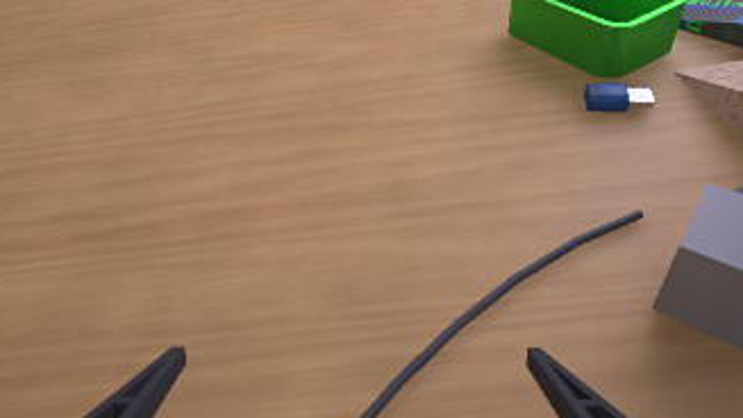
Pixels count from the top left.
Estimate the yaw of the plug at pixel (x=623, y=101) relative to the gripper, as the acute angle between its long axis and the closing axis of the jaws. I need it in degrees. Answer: 11 degrees
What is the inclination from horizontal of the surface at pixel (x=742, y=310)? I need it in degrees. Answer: 90 degrees
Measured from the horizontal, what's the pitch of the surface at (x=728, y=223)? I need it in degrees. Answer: 0 degrees
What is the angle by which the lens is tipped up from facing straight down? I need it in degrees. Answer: 45 degrees
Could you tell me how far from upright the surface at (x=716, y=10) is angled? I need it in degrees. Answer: 77 degrees
